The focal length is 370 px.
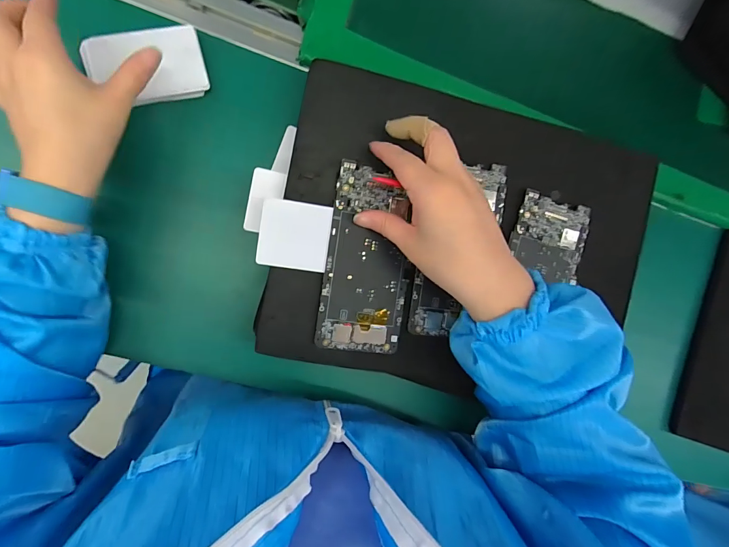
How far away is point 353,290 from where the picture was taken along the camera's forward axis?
0.318 meters

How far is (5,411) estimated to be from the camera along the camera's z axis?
0.735ft

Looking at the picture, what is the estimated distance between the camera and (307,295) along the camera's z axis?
1.031 feet

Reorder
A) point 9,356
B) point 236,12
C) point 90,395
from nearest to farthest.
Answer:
point 9,356, point 90,395, point 236,12

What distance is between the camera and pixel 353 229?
12.30 inches

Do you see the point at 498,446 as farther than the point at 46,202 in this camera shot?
Yes

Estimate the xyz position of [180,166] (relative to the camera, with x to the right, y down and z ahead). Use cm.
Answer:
(-16.9, -9.8, 33.1)

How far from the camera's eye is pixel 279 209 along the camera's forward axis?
30.0 cm

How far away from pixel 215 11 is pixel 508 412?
44.3 centimetres

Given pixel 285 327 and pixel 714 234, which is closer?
pixel 285 327

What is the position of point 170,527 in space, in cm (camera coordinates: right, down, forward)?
(-10.1, 13.1, 19.2)

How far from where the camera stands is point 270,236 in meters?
0.300

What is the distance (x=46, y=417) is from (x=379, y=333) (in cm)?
24.5

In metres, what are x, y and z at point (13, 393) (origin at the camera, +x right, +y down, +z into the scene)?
(-0.227, 0.077, 0.231)

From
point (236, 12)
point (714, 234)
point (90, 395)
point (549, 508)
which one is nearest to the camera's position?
point (549, 508)

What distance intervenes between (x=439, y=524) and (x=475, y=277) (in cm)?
15.3

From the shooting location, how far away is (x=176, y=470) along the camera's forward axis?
0.221 m

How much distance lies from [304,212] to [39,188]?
18.2 centimetres

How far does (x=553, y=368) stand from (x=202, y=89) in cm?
36.2

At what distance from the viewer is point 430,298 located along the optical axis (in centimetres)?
33.2

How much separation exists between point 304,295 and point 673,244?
528 mm

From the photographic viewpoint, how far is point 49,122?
0.745ft
